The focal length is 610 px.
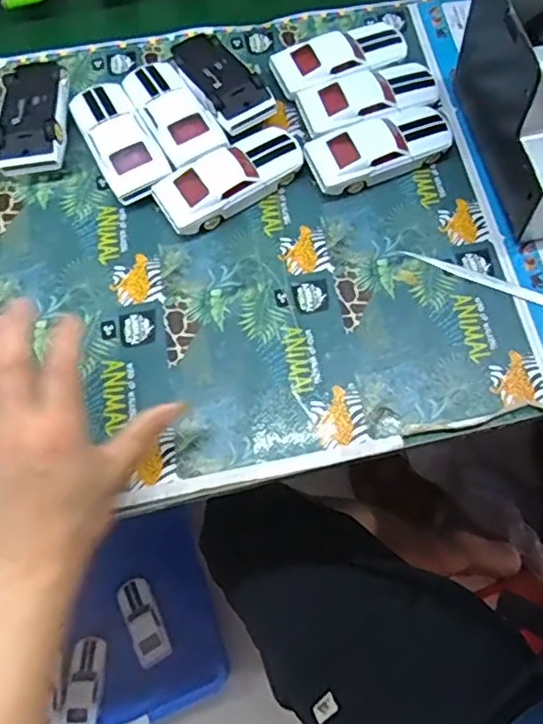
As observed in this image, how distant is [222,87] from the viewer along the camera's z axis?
528 mm

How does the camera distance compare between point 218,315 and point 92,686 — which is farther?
point 92,686

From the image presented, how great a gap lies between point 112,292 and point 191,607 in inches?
29.45

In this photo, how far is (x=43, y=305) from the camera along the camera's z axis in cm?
51.9

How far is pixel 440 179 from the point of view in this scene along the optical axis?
51.9 centimetres

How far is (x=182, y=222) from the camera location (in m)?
0.502

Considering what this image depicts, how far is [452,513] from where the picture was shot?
3.306 ft

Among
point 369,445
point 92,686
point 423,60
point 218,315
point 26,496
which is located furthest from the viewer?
point 92,686

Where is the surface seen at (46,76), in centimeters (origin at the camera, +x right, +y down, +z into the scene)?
(-21.0, -26.8, 56.1)

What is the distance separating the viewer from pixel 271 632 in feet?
2.089

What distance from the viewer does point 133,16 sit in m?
0.681

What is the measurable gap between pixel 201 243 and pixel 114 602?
2.678 ft

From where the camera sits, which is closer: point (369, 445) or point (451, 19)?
point (369, 445)

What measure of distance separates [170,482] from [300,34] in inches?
17.90

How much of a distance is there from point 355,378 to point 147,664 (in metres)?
0.829

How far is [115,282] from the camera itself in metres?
0.518

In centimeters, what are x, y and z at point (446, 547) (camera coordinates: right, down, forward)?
(25.1, 26.0, 88.3)

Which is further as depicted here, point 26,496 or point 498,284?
point 498,284

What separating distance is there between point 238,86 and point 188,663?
36.54 inches

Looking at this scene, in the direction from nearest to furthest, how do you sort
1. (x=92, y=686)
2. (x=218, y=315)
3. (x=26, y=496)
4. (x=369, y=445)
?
(x=26, y=496) < (x=369, y=445) < (x=218, y=315) < (x=92, y=686)

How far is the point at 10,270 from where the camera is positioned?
1.742ft

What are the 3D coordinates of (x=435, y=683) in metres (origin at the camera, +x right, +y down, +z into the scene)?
(0.149, 0.284, 0.576)

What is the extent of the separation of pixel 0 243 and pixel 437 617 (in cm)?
53.2
